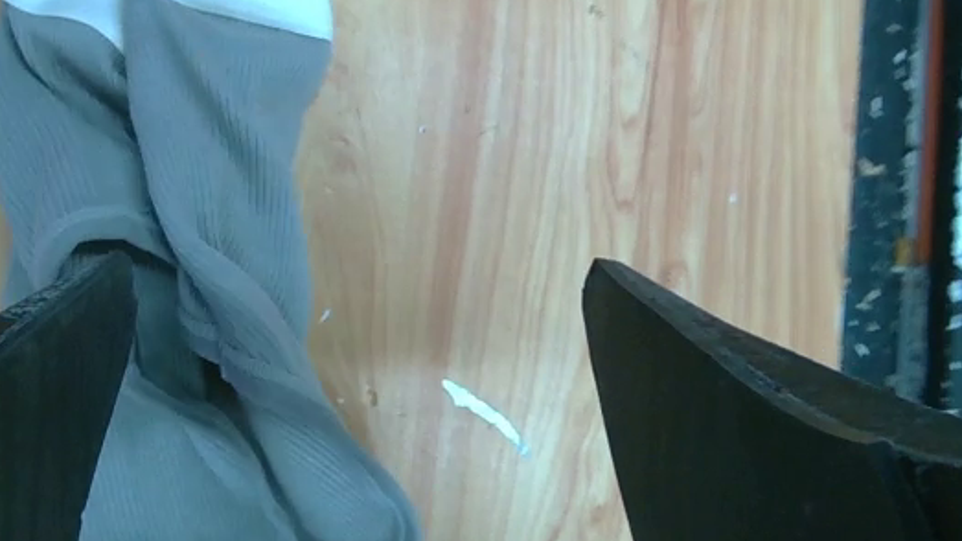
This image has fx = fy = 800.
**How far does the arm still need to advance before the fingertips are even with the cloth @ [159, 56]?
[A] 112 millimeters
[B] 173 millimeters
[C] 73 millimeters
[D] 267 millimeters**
C

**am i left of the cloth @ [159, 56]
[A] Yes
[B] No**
B

